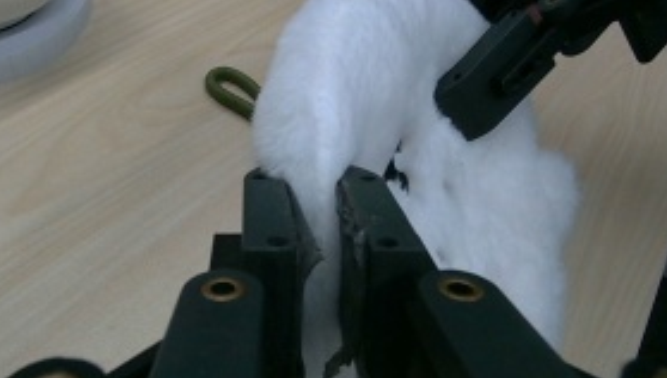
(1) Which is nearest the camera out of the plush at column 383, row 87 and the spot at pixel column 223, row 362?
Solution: the spot at pixel column 223, row 362
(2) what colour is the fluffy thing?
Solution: white
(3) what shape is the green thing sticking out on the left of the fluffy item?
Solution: it's a narrow, rounded loop.
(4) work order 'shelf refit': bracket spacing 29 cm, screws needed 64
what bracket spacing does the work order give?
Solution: the work order gives a bracket spacing of 29 cm.
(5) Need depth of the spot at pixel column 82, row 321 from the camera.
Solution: around 19.1 cm
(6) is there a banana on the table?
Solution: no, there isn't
